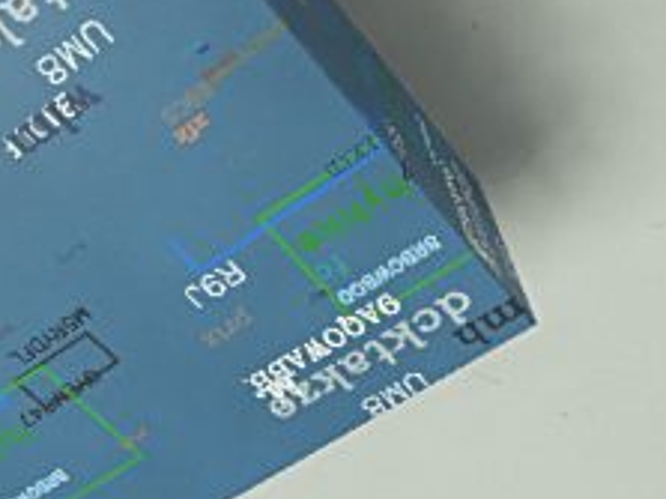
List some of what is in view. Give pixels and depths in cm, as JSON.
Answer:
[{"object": "box", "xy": [31, 225], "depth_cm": 20.3}]

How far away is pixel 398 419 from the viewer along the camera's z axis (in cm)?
32.5

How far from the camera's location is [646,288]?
0.303 meters

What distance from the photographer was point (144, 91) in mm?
188

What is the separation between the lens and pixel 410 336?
0.225 meters
